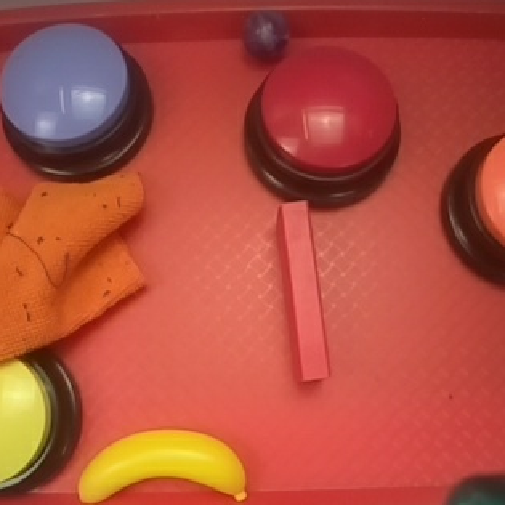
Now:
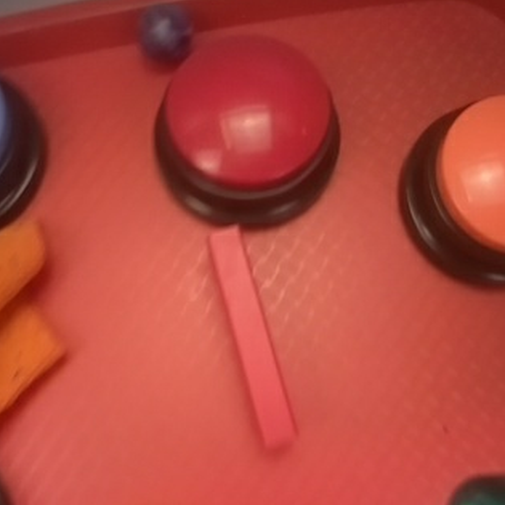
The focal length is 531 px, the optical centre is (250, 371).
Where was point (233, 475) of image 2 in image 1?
[268, 406]
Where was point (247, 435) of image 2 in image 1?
[285, 375]
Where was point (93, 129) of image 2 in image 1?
[196, 105]
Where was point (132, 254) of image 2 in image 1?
[213, 212]
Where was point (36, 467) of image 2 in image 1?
[106, 374]
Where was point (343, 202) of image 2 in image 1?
[394, 197]
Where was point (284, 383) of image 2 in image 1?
[323, 337]
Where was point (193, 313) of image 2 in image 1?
[255, 269]
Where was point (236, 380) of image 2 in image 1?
[283, 329]
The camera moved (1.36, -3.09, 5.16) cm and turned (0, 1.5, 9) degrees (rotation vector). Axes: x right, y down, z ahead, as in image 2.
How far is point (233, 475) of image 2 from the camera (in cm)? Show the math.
Same point in image 1: (268, 406)
Lens distortion: small
With the camera's turn undone = (268, 406) rotated by (0, -1.5, -9) degrees = (259, 404)
Parallax in y = 404 - 475 = -71 px
Pixels from centre = 404 - 371 = 33 px
Depth = (focal length × move down - pixels from centre × move ahead) / parallax = (531 × (-3.09) - 33 × 5.16) / (-71) = (-1640.79 - 170.28) / (-71) = -1811.07 / (-71) = 25.5 cm
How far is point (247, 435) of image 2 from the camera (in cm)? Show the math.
Same point in image 1: (285, 375)
Lens distortion: small
With the camera's turn undone = (285, 375) rotated by (0, -1.5, -9) degrees = (271, 371)
Parallax in y = 371 - 435 = -64 px
Pixels from centre = 371 - 371 = 0 px
Depth = (focal length × move down - pixels from centre × move ahead) / parallax = (531 × (-3.09) - 0 × 5.16) / (-64) = (-1640.79 - 0) / (-64) = -1640.79 / (-64) = 25.6 cm
